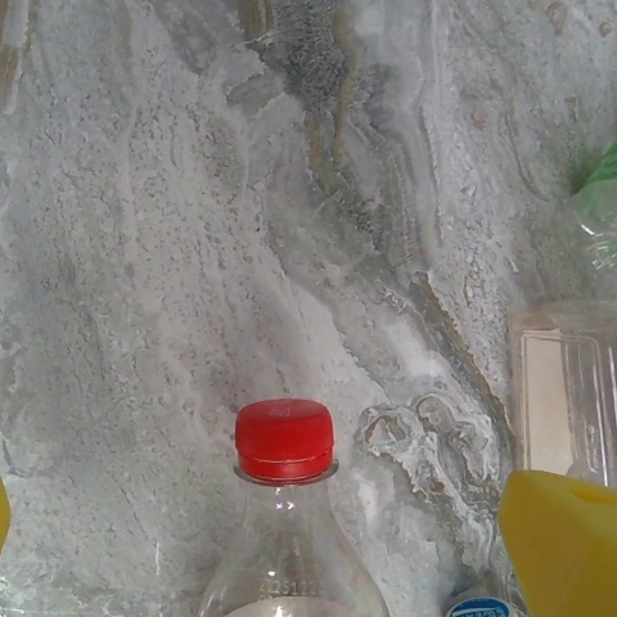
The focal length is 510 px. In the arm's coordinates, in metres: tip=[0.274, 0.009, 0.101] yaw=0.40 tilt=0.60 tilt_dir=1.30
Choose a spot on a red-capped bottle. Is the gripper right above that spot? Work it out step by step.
Red-capped bottle: at (282, 441)
Going straight down, the gripper lands at: (153, 414)
Offset right in the picture ≈ 0.027 m
Offset up in the picture ≈ -0.002 m
Picture right, in the arm's axes = (cos(yaw), sin(yaw)) = (cos(0.40), sin(0.40)) = (0.921, 0.389)
Picture up, in the arm's axes = (-sin(yaw), cos(yaw)) = (-0.389, 0.921)
Move = offset right × picture right + offset up × picture up = 0.027 × (0.921, 0.389) + (-0.002) × (-0.389, 0.921) = (0.026, 0.009) m
Target = tip + move = (0.274, 0.009) + (0.026, 0.009) = (0.300, 0.018) m
Length of the move = √(0.026² + 0.009²) = 0.028 m
Lined up (within 0.02 m)? 0.028 ≥ 0.02, so no
